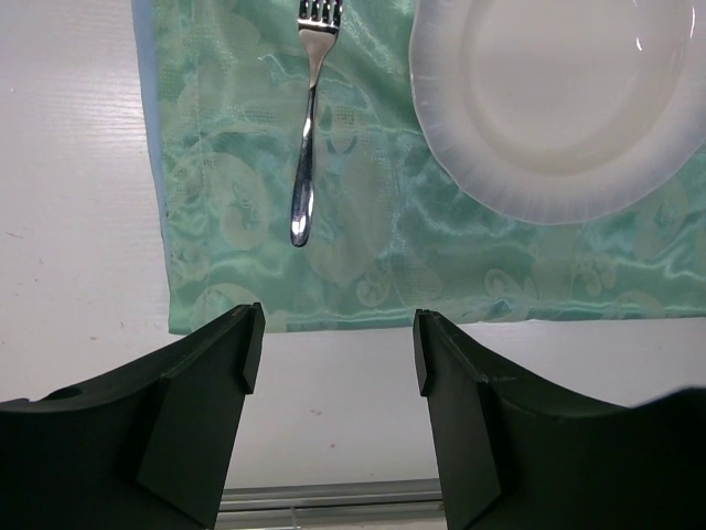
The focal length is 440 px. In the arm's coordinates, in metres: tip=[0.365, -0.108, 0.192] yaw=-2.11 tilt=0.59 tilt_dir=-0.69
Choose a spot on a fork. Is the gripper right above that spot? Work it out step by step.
Fork: pixel (320, 16)
Spot straight below the gripper: (322, 220)
Offset right in the image ≈ 0.001 m
Offset up in the image ≈ 0.132 m
Image right, in the arm's axes = (cos(yaw), sin(yaw)) = (cos(-2.11), sin(-2.11)) = (-0.513, -0.858)
Image up, in the arm's axes = (-sin(yaw), cos(yaw)) = (0.858, -0.513)
Move = offset right · image right + offset up · image up = 0.001 · (-0.513, -0.858) + 0.132 · (0.858, -0.513) = (0.113, -0.069) m
Target = tip + move = (0.365, -0.108) + (0.113, -0.069) = (0.478, -0.177) m
Distance to move = √(0.113² + (-0.069)²) = 0.132 m
Lined up (within 0.02 m)? 0.132 ≥ 0.02, so no
